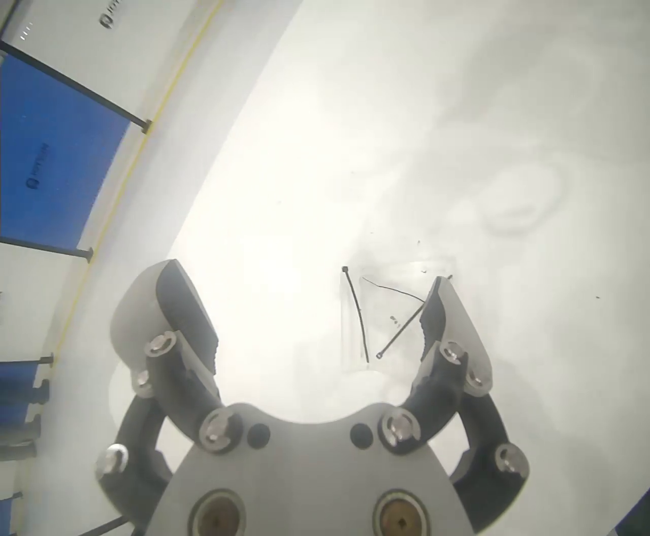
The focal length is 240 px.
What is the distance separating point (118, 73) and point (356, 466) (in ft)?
10.209

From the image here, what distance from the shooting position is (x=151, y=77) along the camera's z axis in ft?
7.000

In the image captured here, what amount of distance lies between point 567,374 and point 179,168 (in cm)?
231.0

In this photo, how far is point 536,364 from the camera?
6.65 inches

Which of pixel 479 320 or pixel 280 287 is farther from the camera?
pixel 280 287

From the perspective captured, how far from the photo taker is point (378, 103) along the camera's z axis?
0.902 feet

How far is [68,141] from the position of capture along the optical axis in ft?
6.321

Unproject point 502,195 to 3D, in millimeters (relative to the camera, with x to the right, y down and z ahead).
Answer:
(158, -61, 199)

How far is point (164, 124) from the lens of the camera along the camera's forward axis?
7.003ft

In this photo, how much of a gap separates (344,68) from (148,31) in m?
2.862

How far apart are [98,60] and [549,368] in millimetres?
3135

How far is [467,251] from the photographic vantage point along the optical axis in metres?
0.205

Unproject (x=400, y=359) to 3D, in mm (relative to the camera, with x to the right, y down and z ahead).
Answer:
(76, 82, 218)

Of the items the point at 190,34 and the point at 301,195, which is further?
the point at 190,34

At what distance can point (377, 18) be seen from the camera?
296 mm

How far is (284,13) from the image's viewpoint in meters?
1.553

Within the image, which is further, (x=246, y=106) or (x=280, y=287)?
(x=246, y=106)

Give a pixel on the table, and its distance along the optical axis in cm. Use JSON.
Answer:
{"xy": [457, 126], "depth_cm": 22.7}
